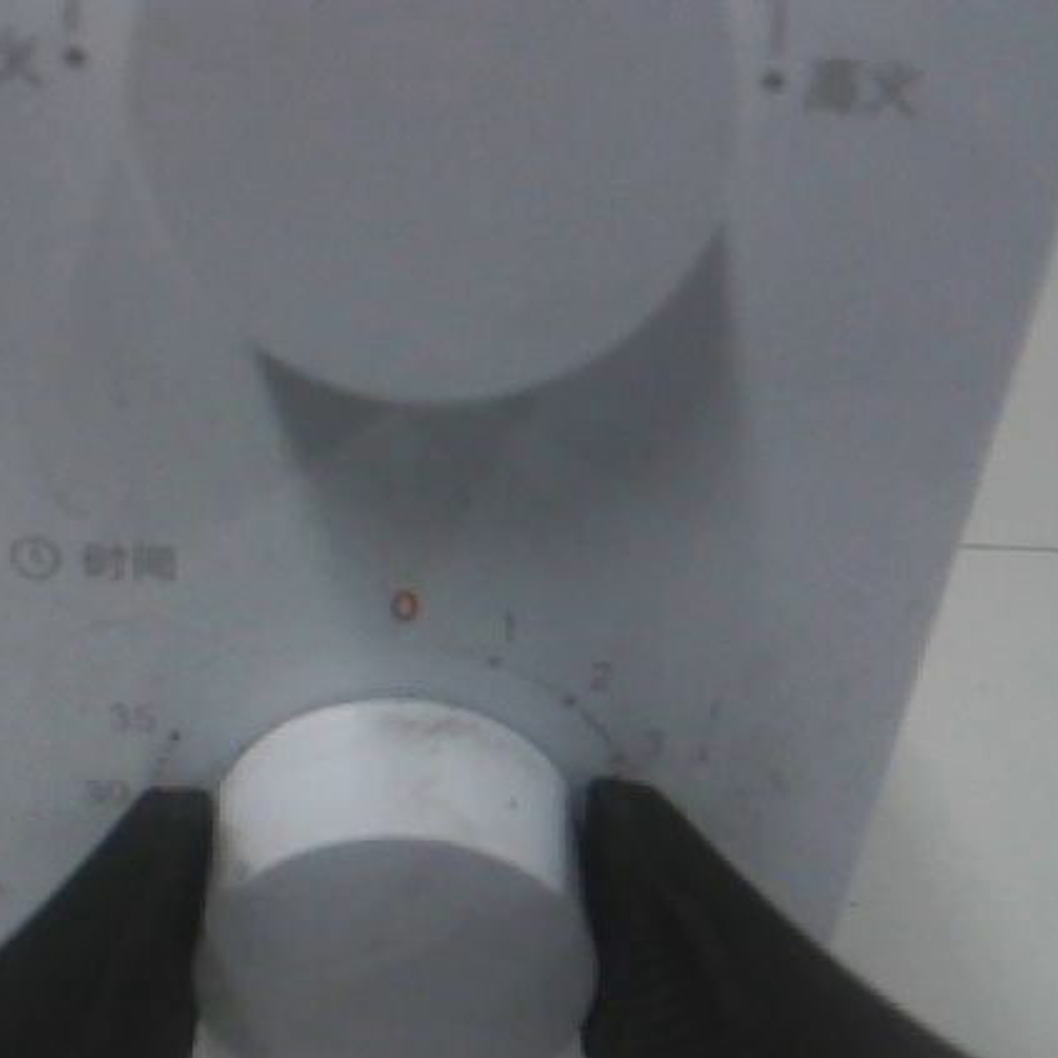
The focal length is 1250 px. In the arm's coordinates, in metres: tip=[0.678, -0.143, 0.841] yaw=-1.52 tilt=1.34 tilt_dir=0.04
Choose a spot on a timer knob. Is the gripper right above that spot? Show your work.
Timer knob: pixel (391, 826)
Going straight down, the gripper lands at: (392, 876)
Gap right in the image ~ -0.002 m
Gap up in the image ~ -0.010 m (measured parallel to the ground, though from here the point appears above the landing spot)
Image right, in the arm's axes = (cos(yaw), sin(yaw)) = (cos(-1.52), sin(-1.52)) = (0.051, -0.999)
Image up, in the arm's axes = (-sin(yaw), cos(yaw)) = (0.999, 0.051)
Move = gap right * image right + gap up * image up = -0.002 * (0.051, -0.999) + (-0.010) * (0.999, 0.051) = (-0.010, 0.001) m
Target = tip + move = (0.678, -0.143) + (-0.010, 0.001) = (0.668, -0.142) m
Length of the move = sqrt((-0.010)**2 + 0.001**2) = 0.010 m
Lined up (within 0.02 m)? 0.010 < 0.02, so yes
